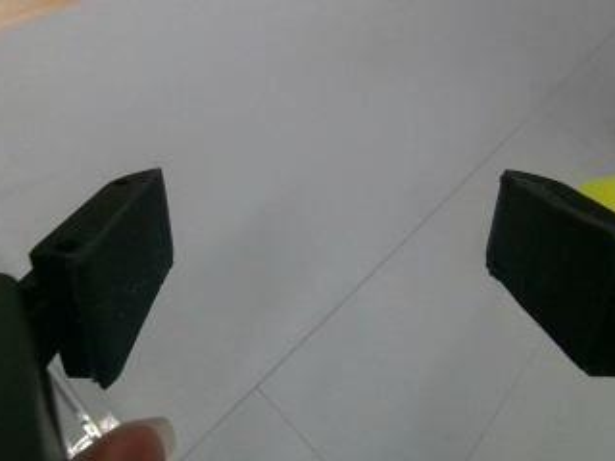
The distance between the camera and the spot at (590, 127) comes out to 13.3 inches.
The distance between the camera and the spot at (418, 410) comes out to 8.0 inches.
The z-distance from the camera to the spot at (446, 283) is 9.5 inches.
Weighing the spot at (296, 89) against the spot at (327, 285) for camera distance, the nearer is the spot at (327, 285).
